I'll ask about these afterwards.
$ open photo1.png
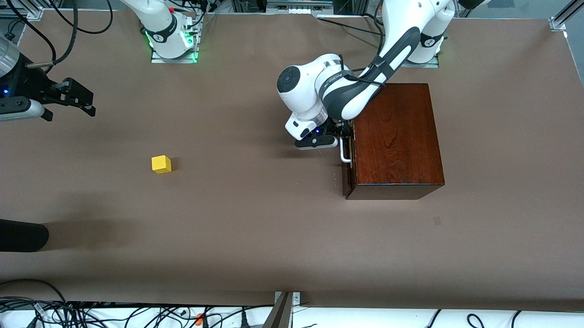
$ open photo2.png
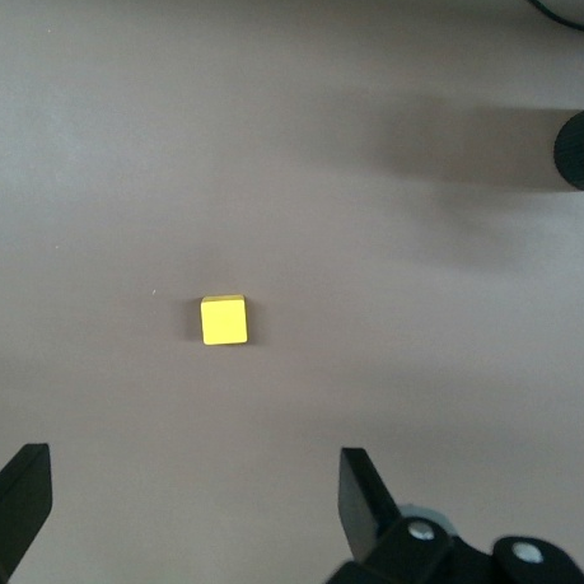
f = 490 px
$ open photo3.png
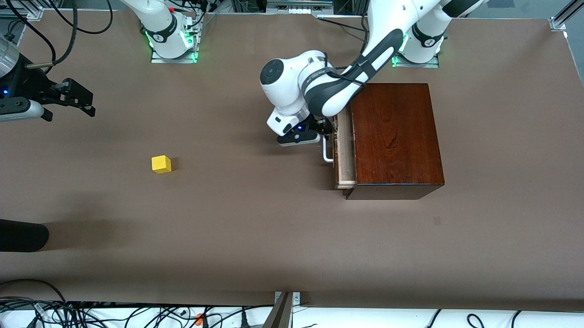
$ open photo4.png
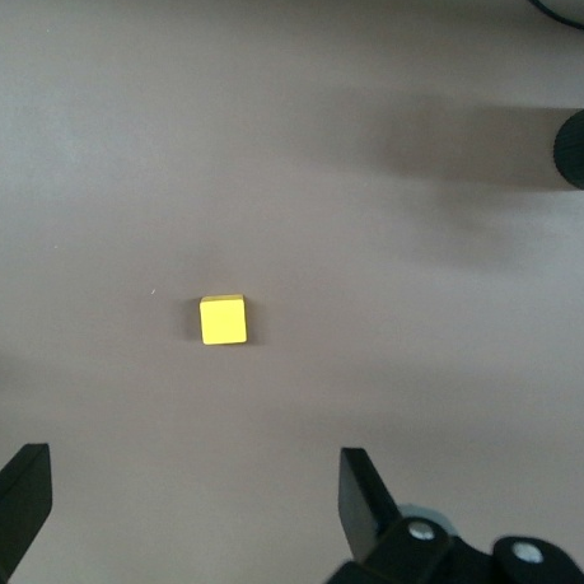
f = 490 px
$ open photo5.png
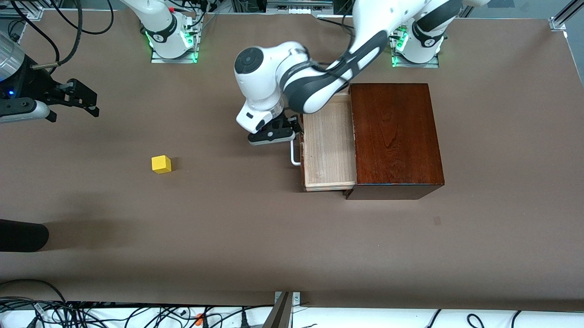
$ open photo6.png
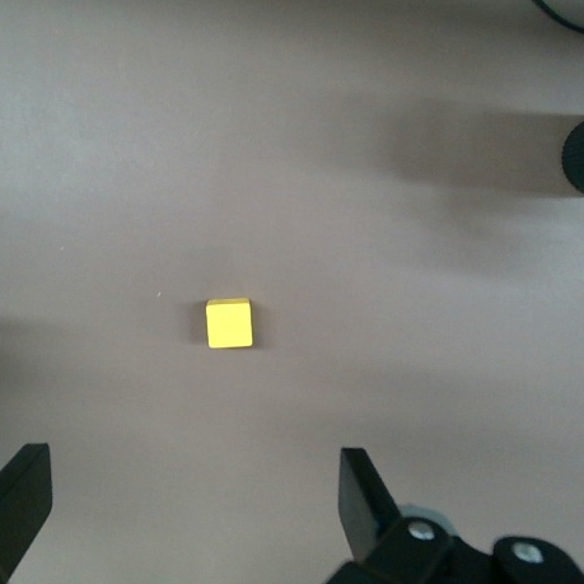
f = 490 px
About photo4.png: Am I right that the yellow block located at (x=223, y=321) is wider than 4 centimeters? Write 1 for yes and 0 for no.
1
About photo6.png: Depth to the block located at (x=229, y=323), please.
I'd estimate 55.8 centimeters.
